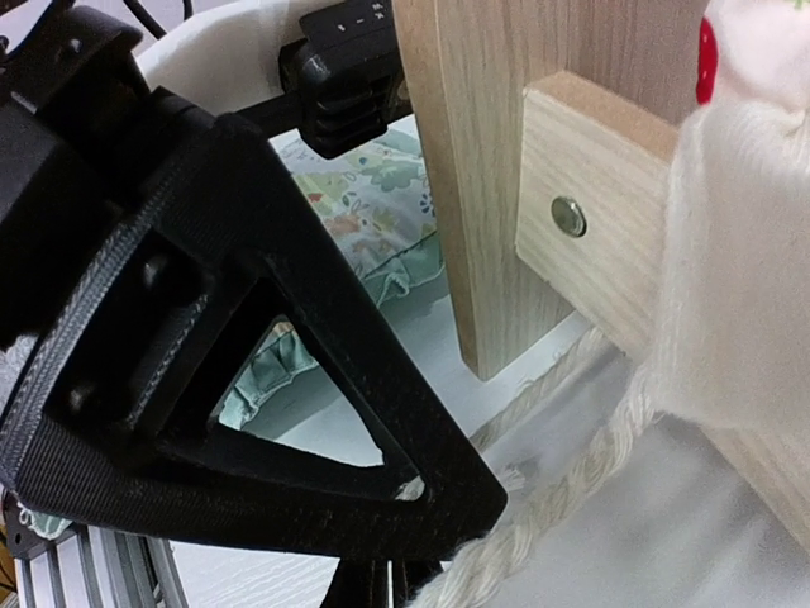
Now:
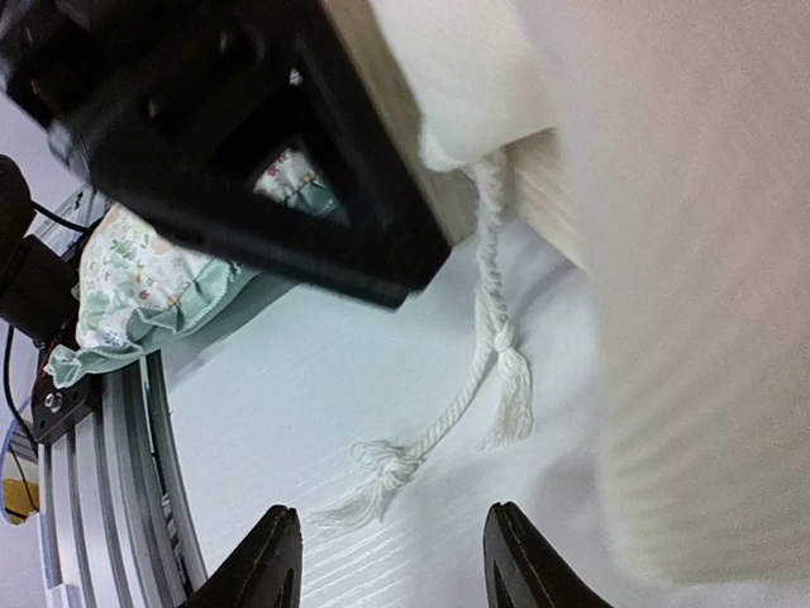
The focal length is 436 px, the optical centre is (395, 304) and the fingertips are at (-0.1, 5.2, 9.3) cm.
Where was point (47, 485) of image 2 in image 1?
[26, 593]
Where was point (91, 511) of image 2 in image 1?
out of view
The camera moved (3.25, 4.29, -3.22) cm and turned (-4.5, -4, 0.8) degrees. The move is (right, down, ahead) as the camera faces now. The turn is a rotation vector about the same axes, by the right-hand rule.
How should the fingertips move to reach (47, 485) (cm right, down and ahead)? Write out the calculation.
In image 1: (26, 593)
Lens distortion: too large to triangulate
Depth by eye ≈ 19.4 cm
Right of the camera ≈ -21.7 cm
Down from the camera ≈ 11.2 cm
From the fingertips = (right, down, depth) - fingertips = (-21.7, 11.2, 19.4) - (-0.1, 5.2, 9.3) = (-21.6, 6.0, 10.1) cm
Is that point where the fingertips would close? no
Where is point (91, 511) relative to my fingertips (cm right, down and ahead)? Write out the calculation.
In image 1: out of view, so can't triangulate
Depth by eye ≈ 17.4 cm
Right of the camera ≈ -16.1 cm
Down from the camera ≈ 10.9 cm
From the fingertips = (right, down, depth) - fingertips = (-16.1, 10.9, 17.4) - (-0.1, 5.2, 9.3) = (-16.0, 5.7, 8.1) cm
Is that point where the fingertips would close? no
